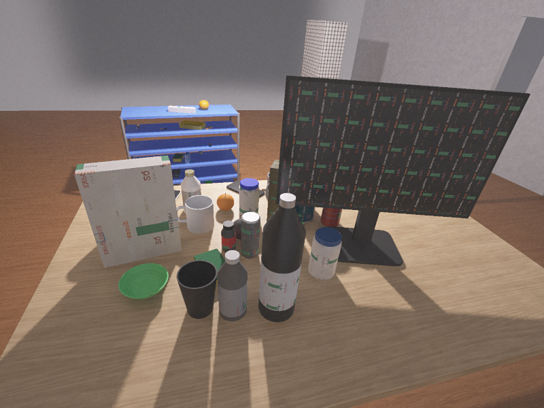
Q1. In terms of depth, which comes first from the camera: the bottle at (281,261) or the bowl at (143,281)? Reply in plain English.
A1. Of the bottle at (281,261) and the bowl at (143,281), the shallower in depth is the bottle.

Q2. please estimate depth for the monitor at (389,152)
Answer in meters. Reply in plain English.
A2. The monitor at (389,152) is at a depth of 0.770 metres.

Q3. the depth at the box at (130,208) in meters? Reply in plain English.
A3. The box at (130,208) appears at a camera distance of 0.738 metres.

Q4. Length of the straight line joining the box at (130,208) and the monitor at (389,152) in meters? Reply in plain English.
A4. The distance of the box at (130,208) from the monitor at (389,152) is about 0.678 metres.

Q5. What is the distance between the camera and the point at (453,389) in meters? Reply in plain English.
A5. The depth of the point at (453,389) is 1.344 metres.

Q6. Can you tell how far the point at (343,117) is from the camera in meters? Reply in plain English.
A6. In camera coordinates, the point at (343,117) has a depth of 0.727 metres.

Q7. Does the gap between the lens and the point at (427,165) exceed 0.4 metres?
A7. yes

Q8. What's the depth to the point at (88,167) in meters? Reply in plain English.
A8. Relative to the camera, the point at (88,167) sits at a depth of 0.677 metres.

